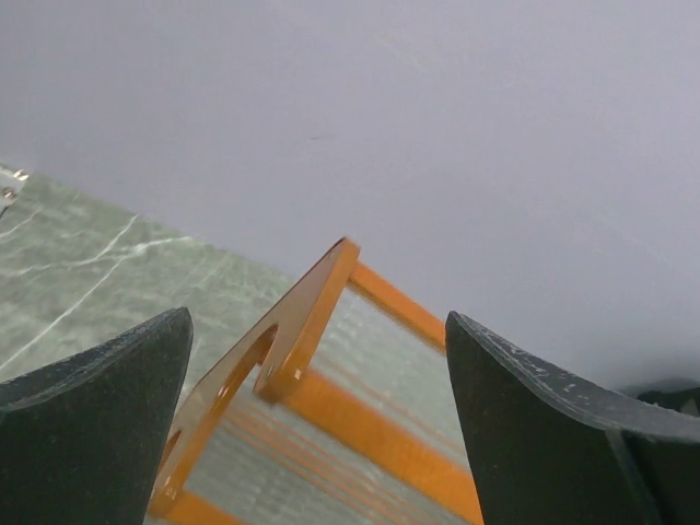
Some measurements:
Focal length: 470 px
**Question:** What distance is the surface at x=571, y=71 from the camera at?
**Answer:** Its depth is about 39.3 cm.

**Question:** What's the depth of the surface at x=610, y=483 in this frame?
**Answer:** Looks like 6.2 cm.

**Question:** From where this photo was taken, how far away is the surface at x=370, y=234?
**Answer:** Its depth is about 56.2 cm.

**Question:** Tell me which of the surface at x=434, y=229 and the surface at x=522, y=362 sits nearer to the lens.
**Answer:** The surface at x=522, y=362.

